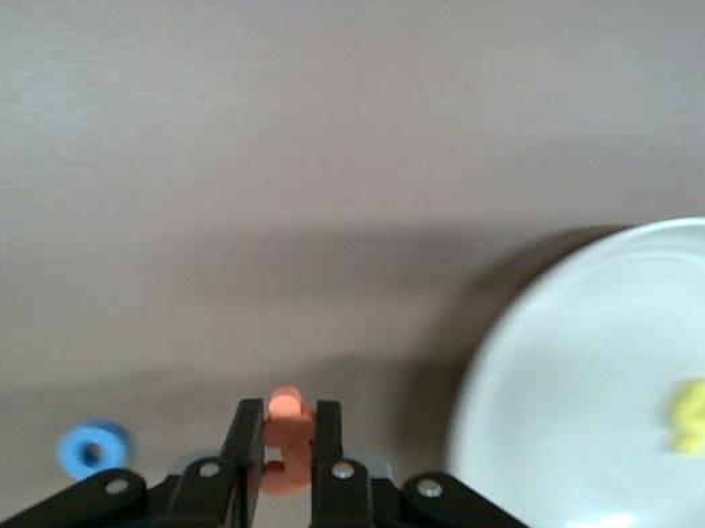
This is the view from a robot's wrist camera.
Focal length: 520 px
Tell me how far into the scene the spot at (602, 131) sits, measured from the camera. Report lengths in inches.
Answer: 8.9 in
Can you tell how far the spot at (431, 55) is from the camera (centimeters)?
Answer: 21.0 cm
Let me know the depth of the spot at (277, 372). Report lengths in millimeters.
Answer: 223 mm
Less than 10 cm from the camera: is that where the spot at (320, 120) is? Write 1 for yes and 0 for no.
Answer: 0
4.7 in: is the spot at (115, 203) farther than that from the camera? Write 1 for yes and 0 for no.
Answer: 1
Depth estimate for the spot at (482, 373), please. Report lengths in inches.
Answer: 8.1 in
